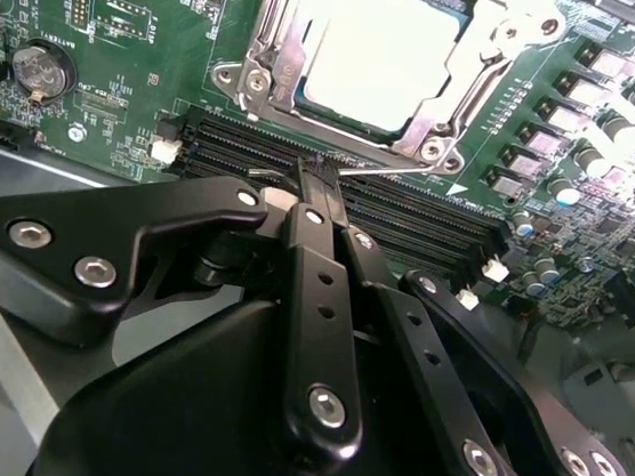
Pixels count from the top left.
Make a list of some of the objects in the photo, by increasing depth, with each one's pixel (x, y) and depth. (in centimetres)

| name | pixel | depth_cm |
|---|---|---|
| cylindrical capacitor | [589, 160] | 16.3 |
| cylindrical capacitor | [564, 194] | 17.1 |
| cylindrical capacitor | [522, 225] | 18.2 |
| black RAM slot | [415, 228] | 19.6 |
| cylindrical capacitor | [546, 269] | 19.7 |
| cylindrical capacitor | [533, 287] | 20.3 |

